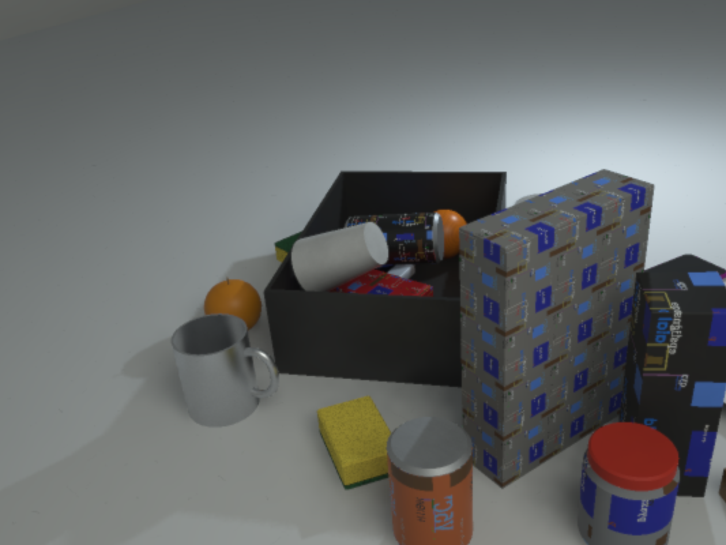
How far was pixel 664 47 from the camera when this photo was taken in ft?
7.153

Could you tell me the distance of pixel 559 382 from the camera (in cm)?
72.6

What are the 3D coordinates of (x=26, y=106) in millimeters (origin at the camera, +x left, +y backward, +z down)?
(1003, -2203, -494)

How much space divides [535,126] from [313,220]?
0.815m

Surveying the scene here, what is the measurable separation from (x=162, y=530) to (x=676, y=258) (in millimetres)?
797

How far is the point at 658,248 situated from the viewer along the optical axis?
114.0 cm

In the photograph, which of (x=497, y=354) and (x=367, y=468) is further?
(x=367, y=468)

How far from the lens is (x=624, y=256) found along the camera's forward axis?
71.2 centimetres

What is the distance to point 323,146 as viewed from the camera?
5.486 ft

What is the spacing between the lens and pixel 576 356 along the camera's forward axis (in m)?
0.727

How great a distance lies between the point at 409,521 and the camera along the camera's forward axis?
650 mm

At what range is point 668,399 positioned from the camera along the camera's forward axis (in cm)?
66.1

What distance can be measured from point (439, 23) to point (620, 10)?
2.086ft

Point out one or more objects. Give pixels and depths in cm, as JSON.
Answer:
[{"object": "cup", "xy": [338, 256], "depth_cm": 88.4}, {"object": "can", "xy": [409, 236], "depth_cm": 94.2}, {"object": "jar", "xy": [628, 492], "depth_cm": 61.2}, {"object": "box", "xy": [548, 319], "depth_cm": 67.7}]

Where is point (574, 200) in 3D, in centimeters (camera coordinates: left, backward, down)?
(-19.0, -67.9, -6.4)

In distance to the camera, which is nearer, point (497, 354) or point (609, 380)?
point (497, 354)

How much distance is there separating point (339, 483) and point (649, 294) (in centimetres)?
35.2

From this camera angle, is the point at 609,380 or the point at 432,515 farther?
the point at 609,380
